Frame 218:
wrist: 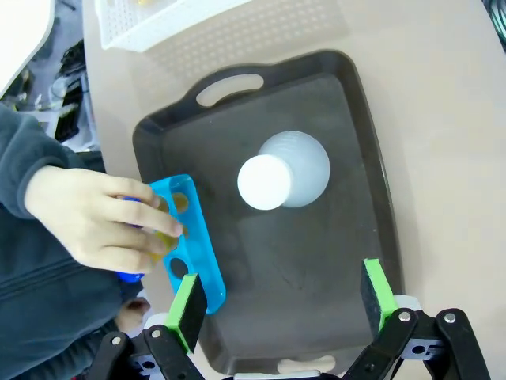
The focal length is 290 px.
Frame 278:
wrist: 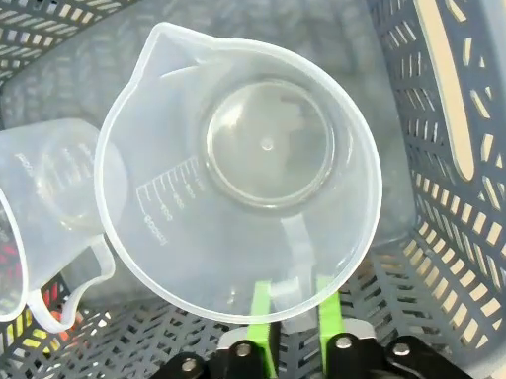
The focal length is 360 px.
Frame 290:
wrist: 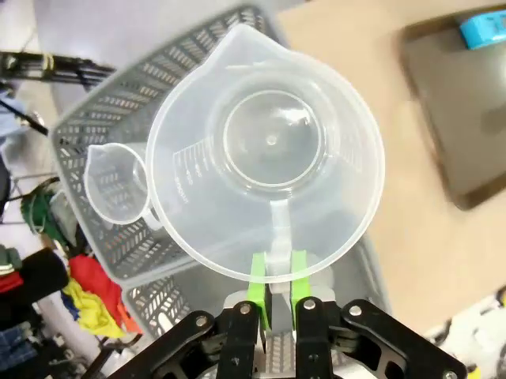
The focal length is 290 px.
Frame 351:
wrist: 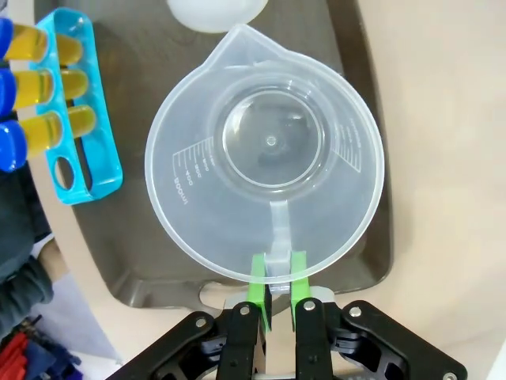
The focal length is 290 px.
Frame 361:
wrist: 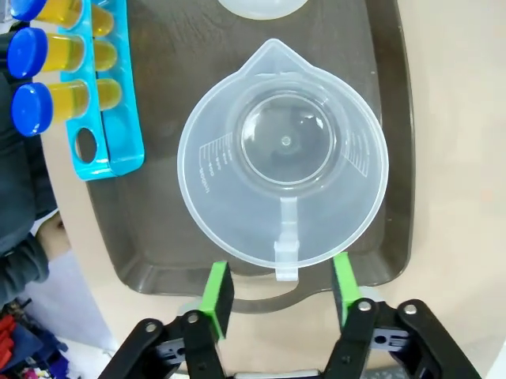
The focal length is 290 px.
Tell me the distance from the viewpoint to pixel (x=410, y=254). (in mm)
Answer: Its depth is about 221 mm.
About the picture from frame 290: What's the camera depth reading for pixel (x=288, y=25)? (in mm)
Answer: Somewhere near 354 mm.
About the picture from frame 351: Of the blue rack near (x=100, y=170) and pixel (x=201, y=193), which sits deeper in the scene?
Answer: The farther one is the blue rack near (x=100, y=170).
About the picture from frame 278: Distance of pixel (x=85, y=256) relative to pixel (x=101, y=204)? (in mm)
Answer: Roughly 166 mm.
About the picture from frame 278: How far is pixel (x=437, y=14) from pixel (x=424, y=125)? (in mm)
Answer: Just about 87 mm.
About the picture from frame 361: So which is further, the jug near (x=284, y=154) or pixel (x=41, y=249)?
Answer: Pixel (x=41, y=249) sits farther back.
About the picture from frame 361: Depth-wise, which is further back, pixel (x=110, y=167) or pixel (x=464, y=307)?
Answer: Pixel (x=464, y=307), by depth.
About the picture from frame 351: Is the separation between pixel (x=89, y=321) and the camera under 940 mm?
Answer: Nope
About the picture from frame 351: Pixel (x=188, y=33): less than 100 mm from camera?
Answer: Nope
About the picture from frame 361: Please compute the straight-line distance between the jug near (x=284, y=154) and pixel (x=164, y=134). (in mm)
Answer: Somewhere around 107 mm.
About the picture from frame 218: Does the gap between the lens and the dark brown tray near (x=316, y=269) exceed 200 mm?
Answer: Yep
